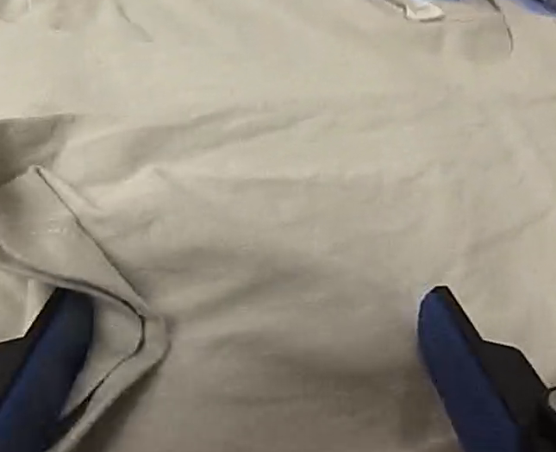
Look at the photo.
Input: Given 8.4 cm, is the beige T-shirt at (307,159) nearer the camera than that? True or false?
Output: False
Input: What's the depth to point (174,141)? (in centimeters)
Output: 14.7 cm, roughly.
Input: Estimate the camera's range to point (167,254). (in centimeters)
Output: Maybe 12.6 cm.
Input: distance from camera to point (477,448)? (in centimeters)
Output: 8.5 cm.
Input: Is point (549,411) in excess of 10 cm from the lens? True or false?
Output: False
